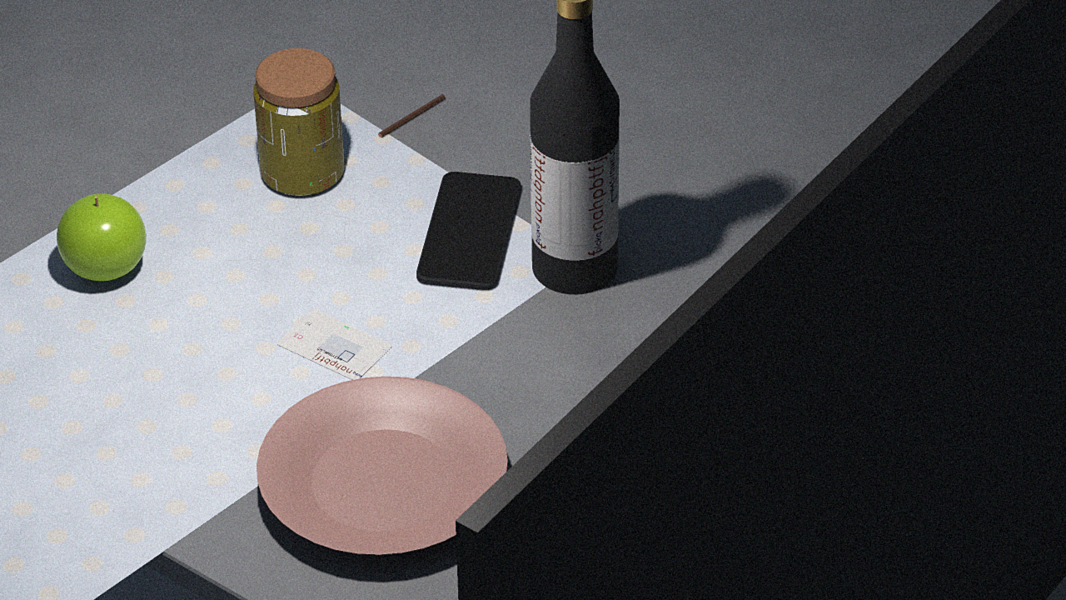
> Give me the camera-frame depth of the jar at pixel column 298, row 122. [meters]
2.83
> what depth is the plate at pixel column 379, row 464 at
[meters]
2.63
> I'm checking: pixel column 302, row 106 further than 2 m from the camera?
yes
